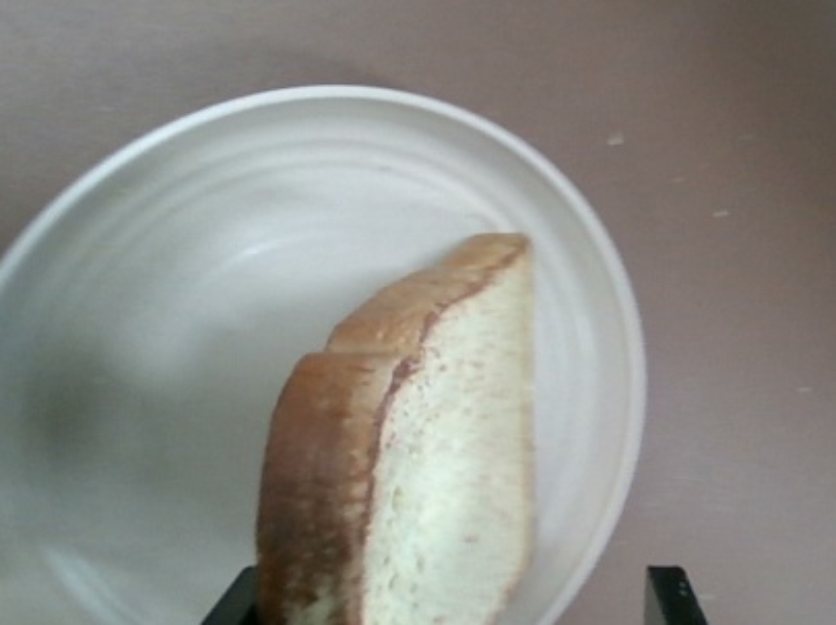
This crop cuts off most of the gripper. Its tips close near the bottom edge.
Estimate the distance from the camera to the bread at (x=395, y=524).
149 mm
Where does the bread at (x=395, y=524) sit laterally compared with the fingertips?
12 mm left
